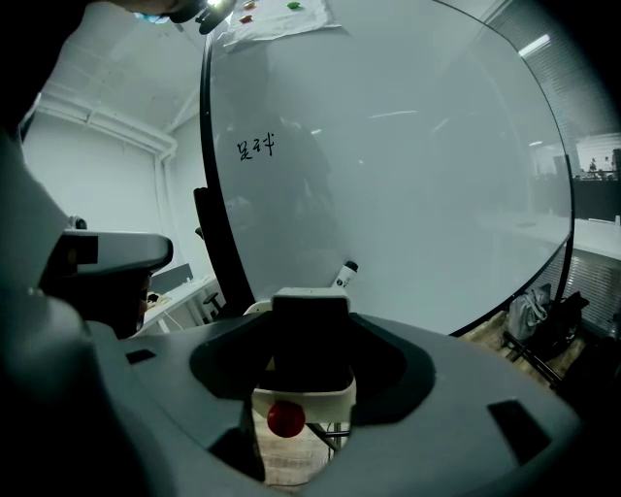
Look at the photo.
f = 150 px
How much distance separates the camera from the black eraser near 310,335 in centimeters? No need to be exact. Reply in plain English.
Depth: 8 centimetres.
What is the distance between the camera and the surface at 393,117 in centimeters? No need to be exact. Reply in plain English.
It's 12 centimetres away.
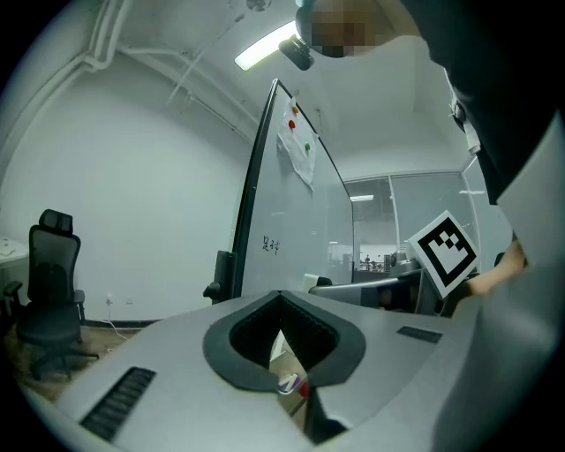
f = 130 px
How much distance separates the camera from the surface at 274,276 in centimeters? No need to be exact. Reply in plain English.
Depth: 23 centimetres.
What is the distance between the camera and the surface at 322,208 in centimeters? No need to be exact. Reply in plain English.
It's 44 centimetres away.
